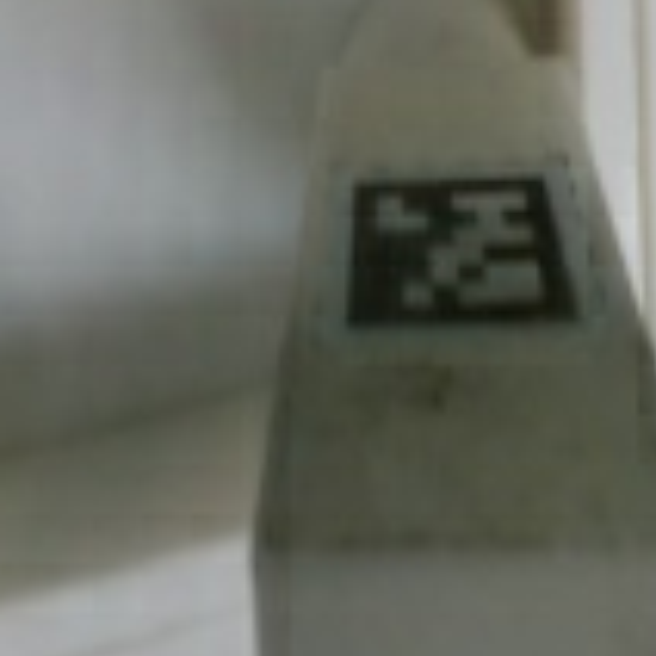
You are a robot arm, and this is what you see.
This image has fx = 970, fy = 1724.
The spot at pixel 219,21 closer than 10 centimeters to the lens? No.
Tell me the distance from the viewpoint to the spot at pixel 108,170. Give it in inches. 6.1 inches.
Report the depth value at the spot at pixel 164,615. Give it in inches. 5.6 inches.
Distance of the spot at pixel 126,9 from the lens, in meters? 0.148 meters.
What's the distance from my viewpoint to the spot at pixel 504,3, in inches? 5.6 inches.
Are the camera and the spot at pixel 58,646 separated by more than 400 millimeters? No.
